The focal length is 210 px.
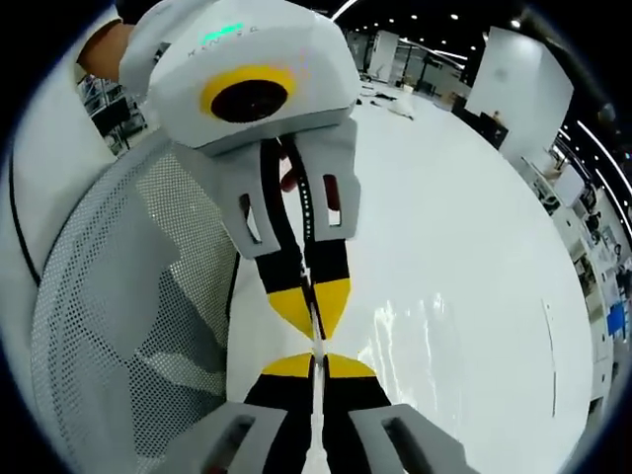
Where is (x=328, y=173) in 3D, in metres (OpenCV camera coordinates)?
(0.006, -0.040, 0.098)

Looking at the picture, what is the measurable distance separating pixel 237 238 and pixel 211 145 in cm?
5.2

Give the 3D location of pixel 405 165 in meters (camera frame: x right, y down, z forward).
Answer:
(0.192, -0.191, 0.396)

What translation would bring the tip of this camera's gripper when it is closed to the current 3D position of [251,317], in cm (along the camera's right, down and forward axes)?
(-7.8, 1.0, 7.0)

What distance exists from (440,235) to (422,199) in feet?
0.265

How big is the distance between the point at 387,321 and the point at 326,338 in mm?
108

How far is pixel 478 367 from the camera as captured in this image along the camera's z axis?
0.177 m

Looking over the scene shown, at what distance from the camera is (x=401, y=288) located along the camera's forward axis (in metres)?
0.232

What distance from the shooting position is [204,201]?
23.4cm

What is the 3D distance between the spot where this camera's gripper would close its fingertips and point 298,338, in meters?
0.075

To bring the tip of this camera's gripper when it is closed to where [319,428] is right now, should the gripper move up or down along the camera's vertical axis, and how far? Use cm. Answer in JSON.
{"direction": "down", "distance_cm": 10.6}

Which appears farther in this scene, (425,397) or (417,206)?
(417,206)

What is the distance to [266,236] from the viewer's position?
4.30 inches

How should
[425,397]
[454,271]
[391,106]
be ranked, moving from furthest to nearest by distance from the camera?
[391,106] → [454,271] → [425,397]

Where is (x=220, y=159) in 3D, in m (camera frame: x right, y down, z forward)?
(-0.049, -0.048, 0.092)

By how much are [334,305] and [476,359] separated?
231mm

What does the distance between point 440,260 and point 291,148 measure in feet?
0.856

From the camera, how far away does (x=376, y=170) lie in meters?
0.366

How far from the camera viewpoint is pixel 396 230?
28.3cm

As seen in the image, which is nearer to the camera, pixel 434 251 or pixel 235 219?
pixel 235 219

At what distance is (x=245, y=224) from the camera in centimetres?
10.7

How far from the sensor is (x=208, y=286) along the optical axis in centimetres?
21.8

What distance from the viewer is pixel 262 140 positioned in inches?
3.58

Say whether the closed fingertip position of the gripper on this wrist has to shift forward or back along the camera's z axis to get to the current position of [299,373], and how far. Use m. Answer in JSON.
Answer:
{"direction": "back", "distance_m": 0.047}

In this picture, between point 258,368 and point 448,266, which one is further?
point 448,266

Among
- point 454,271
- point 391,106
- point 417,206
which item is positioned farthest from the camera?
point 391,106

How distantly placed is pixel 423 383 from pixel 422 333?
2.32 inches
